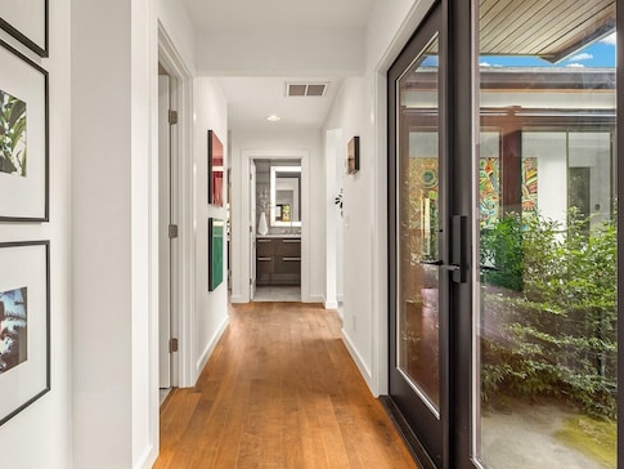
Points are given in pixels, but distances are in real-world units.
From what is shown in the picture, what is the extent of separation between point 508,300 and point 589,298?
38 cm

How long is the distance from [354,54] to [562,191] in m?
2.46

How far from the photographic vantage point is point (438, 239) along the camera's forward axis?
2.13m

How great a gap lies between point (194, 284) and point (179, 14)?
167 centimetres

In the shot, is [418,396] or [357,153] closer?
[418,396]

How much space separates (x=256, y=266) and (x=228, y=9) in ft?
18.7

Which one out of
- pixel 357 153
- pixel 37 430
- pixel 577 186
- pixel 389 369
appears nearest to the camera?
pixel 577 186

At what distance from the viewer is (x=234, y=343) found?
4383mm

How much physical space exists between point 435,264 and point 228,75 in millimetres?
2134

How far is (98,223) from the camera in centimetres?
178

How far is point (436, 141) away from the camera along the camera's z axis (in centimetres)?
210

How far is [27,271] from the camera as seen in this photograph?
4.79 feet

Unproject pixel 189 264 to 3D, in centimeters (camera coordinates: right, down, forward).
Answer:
(-81, 20, 310)

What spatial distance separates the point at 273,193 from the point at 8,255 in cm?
754

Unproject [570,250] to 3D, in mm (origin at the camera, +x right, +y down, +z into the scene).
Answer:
(623, 40, 1194)

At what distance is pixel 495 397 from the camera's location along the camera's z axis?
1576 millimetres

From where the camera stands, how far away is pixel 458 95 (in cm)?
185

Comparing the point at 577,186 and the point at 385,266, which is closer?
the point at 577,186

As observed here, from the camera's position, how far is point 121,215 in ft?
5.88

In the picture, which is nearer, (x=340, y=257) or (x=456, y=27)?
(x=456, y=27)

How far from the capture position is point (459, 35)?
184 centimetres

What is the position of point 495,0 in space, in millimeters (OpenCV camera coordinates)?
(588, -750, 1594)

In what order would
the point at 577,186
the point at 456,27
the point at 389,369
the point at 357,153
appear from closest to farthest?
1. the point at 577,186
2. the point at 456,27
3. the point at 389,369
4. the point at 357,153
